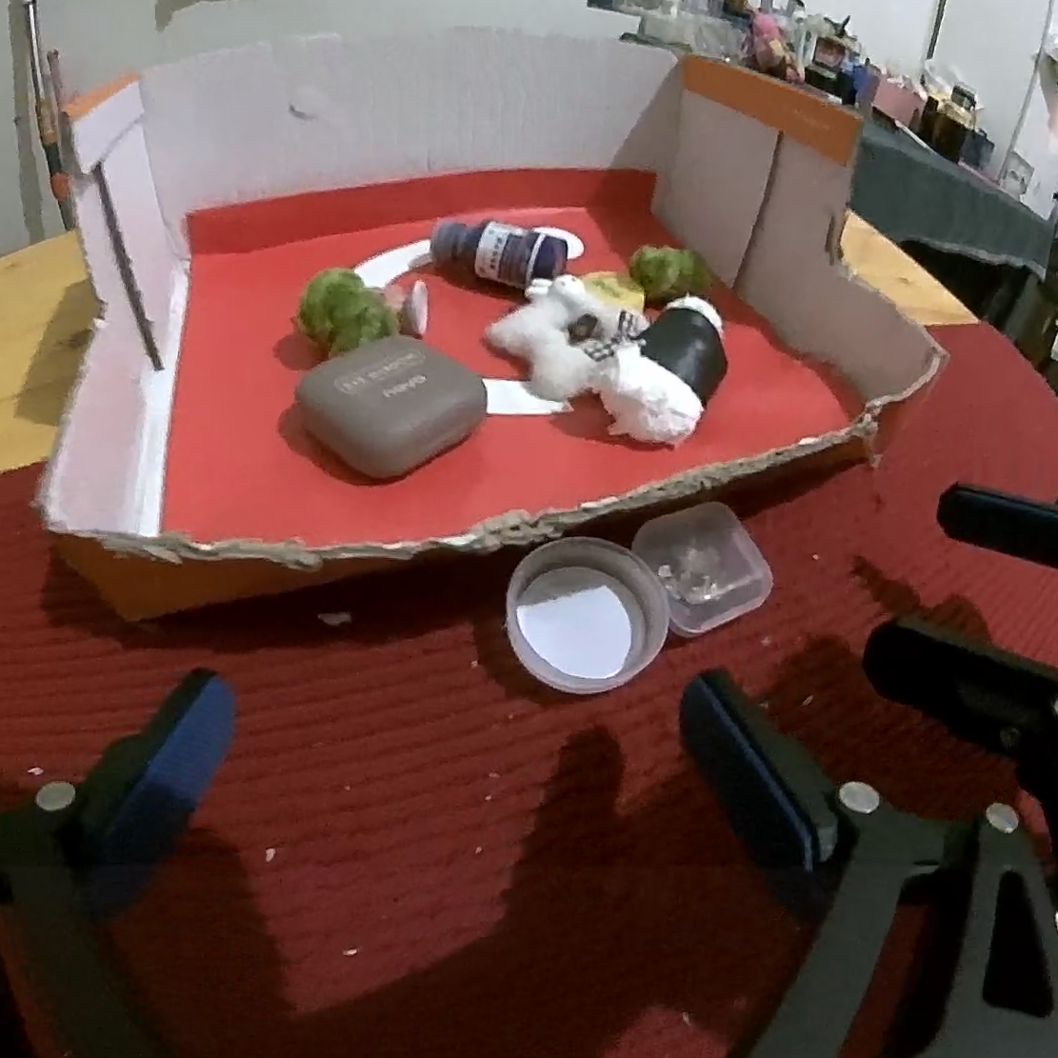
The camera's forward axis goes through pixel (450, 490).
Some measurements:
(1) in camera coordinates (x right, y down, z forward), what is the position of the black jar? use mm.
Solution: (77, -55, 178)
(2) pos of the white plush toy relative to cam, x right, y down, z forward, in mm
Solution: (43, -51, 190)
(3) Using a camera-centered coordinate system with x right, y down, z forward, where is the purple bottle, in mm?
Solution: (19, -108, 226)
